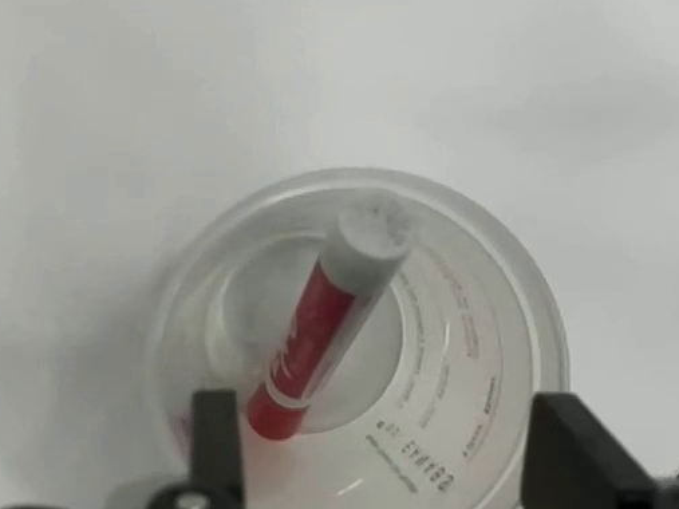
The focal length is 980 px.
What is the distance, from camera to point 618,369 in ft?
1.117

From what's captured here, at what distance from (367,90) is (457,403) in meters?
0.111

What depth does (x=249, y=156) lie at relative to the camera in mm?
320

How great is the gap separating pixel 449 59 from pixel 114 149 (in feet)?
0.363

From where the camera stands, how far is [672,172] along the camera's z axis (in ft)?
1.117

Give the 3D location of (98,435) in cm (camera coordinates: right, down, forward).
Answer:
(-8.0, 6.0, 31.5)

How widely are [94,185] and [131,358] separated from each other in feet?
0.189

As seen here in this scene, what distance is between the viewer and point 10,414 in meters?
0.310

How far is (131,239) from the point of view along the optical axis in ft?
1.032

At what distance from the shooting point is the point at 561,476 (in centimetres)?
15.4

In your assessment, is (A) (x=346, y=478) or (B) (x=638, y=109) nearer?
(A) (x=346, y=478)

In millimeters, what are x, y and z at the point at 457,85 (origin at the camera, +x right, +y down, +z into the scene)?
(36, -54, 329)

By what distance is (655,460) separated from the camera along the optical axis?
13.54 inches

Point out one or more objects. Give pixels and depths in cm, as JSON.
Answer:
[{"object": "marker", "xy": [312, 332], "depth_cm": 24.4}, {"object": "cup", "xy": [476, 299], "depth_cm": 25.2}]

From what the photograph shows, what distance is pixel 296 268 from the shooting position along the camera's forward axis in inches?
12.21

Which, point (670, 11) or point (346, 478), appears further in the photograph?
point (670, 11)

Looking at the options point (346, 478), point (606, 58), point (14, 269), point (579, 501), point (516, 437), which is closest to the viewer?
point (579, 501)

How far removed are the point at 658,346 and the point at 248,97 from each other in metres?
0.158
